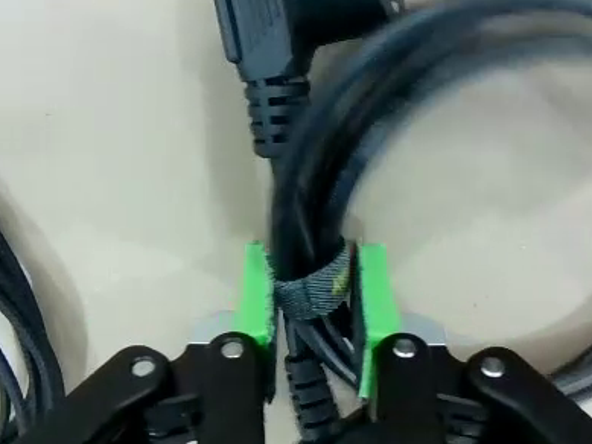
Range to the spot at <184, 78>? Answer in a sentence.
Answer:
I'd estimate 13.3 cm.
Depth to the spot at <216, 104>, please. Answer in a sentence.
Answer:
The spot at <216, 104> sits about 13.7 cm away.
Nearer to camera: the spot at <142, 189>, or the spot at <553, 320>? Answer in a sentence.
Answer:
Pretty sure it's the spot at <142, 189>.
